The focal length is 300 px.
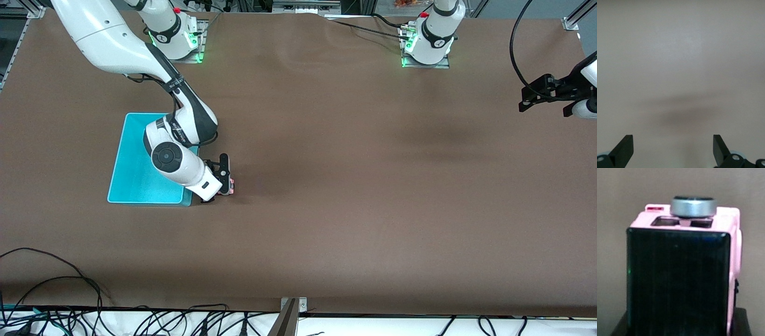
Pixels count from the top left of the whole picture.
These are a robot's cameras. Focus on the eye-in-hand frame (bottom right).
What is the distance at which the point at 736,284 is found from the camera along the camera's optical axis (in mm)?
180

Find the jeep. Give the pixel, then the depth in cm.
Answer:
[682,296], 12.8 cm

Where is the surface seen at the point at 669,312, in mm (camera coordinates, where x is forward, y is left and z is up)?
(130, 5, -25)

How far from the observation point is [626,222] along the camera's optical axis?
0.599 ft

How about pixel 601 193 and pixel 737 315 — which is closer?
pixel 737 315

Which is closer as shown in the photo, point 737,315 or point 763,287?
point 737,315

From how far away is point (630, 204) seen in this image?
179 millimetres

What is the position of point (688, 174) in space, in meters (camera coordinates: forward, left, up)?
(0.170, -0.004, 0.045)

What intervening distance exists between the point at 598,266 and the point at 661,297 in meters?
0.075

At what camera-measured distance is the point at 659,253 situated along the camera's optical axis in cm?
12.5

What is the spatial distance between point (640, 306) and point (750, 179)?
0.302 feet

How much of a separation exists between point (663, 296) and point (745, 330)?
0.132 feet

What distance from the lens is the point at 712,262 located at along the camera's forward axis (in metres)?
0.122

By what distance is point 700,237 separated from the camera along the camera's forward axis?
0.395 feet

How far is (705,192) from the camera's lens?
171 millimetres

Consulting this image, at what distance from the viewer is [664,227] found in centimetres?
12.4

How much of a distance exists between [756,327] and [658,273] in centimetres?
9.0
